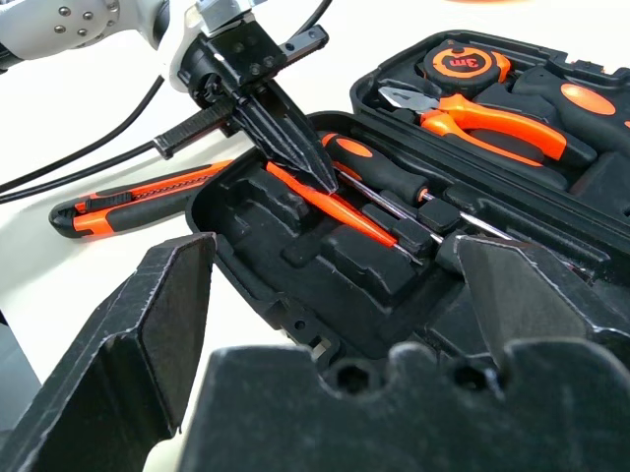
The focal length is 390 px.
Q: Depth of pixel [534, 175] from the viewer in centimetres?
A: 21.7 centimetres
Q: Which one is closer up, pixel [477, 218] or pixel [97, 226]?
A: pixel [477, 218]
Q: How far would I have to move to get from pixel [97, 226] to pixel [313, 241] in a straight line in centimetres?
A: 14.8 centimetres
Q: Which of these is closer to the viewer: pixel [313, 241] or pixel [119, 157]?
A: pixel [313, 241]
